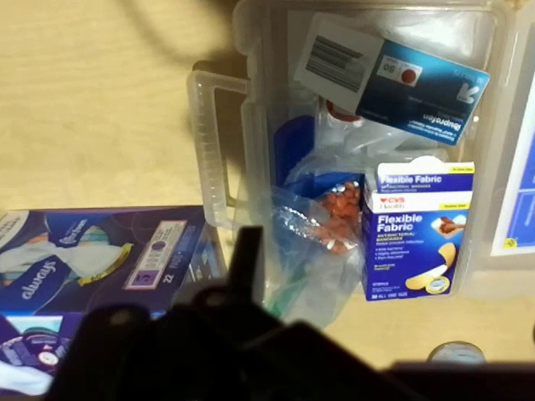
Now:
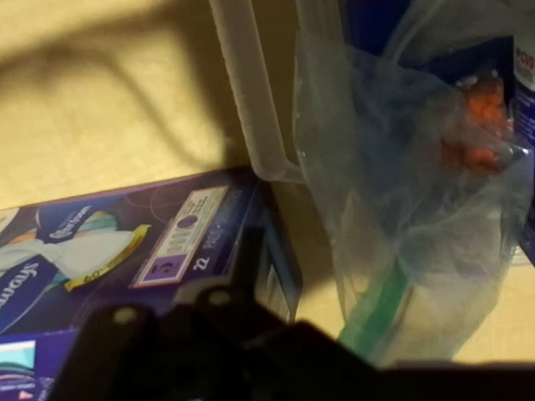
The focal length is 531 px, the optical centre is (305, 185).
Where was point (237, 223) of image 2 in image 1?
[191, 251]
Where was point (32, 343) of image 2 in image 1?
[60, 317]
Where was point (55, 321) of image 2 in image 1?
[75, 305]
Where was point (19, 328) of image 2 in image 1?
[51, 307]
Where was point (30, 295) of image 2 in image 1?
[54, 285]
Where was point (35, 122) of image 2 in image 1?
[52, 158]
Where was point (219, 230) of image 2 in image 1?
[180, 255]
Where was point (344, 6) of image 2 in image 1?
[272, 136]
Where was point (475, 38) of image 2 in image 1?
[343, 170]
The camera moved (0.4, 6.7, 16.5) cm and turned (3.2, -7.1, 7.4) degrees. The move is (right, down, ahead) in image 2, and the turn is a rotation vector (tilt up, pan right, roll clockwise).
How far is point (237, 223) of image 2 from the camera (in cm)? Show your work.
Match in image 1: (191, 251)
Lens distortion: small
Corrected for the turn = (191, 251) rotated by (-3.2, 7.1, -7.4) degrees = (269, 290)
Parallax in y = 290 - 223 = 67 px
Pixels from centre = 290 - 185 = 105 px
Depth = (focal length · move down - pixels from centre · move ahead) / parallax = (531 · 6.7 - 105 · 16.5) / 67 = (3557.7 - 1732.5) / 67 = 1825.2 / 67 = 27.2 cm
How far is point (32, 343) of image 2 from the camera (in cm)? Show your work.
Match in image 1: (60, 317)
Lens distortion: small
Corrected for the turn = (60, 317) rotated by (-3.2, 7.1, -7.4) degrees = (152, 368)
Parallax in x = 152 - 32 = 120 px
Pixels from centre = 152 - 305 = -153 px
Depth = (focal length · move right - pixels from centre · move ahead) / parallax = (531 · 0.4 - (-153) · 16.5) / 120 = (212.4 - (-2524.5)) / 120 = 2736.9 / 120 = 22.8 cm
